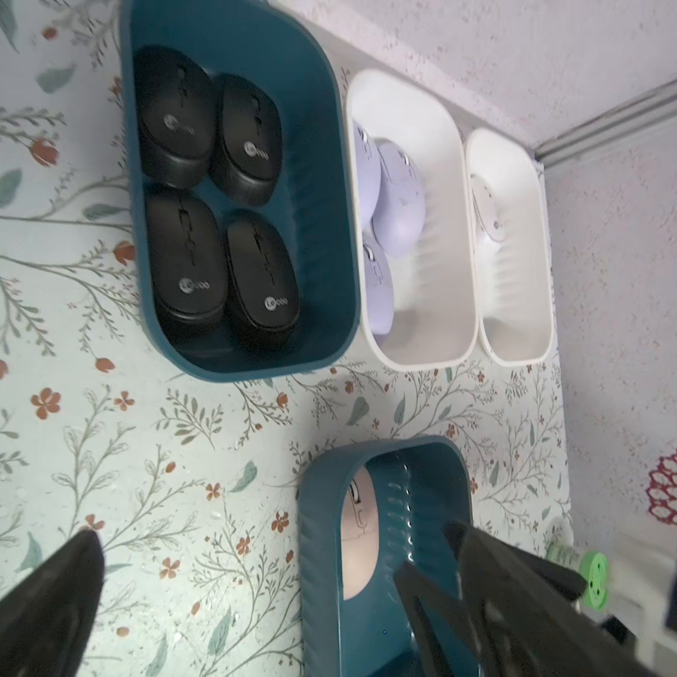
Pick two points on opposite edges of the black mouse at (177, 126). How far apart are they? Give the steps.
True span ≈ 9.5 cm
Opposite edges: (171, 49), (183, 188)
Apparent span = √((183 − 171)² + (188 − 49)²) = 140 px
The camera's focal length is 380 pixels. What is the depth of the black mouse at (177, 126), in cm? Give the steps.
Distance from the camera = focal length × true span ÷ apparent span = 380 × 9.5 ÷ 140 = 25.8 cm
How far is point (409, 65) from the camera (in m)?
0.484
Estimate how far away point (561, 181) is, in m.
0.668
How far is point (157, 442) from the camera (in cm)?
26.6
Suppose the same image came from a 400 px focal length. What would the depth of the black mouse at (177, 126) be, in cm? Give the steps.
Distance from the camera = focal length × true span ÷ apparent span = 400 × 9.5 ÷ 140 = 27.1 cm
